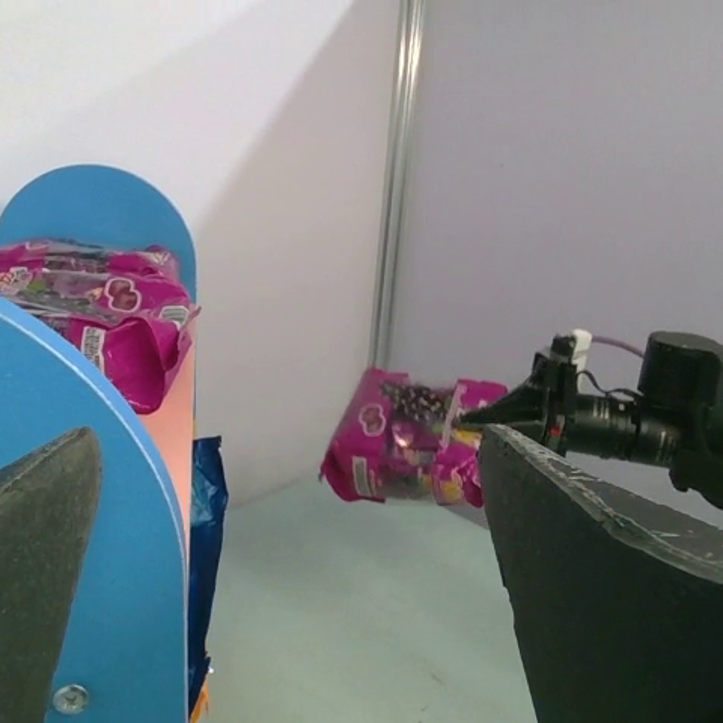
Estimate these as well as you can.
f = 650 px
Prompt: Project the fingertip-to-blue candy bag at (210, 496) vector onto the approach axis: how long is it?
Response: 13.6 cm

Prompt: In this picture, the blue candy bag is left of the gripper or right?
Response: Left

